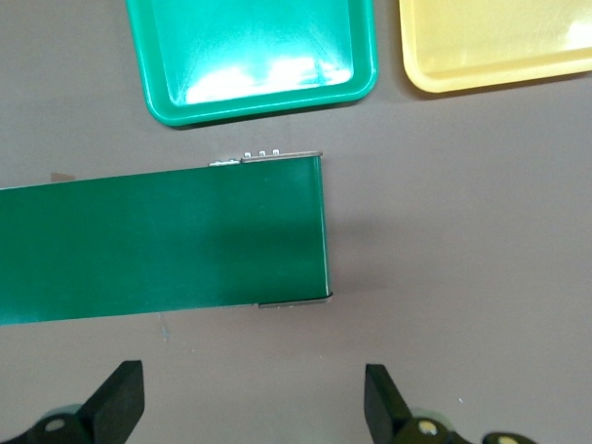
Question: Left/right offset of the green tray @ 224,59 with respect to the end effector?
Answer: 5.1cm to the left

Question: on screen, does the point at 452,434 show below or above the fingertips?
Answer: below

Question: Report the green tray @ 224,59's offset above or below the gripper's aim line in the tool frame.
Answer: 22.6cm up

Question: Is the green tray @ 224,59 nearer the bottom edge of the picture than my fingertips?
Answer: no

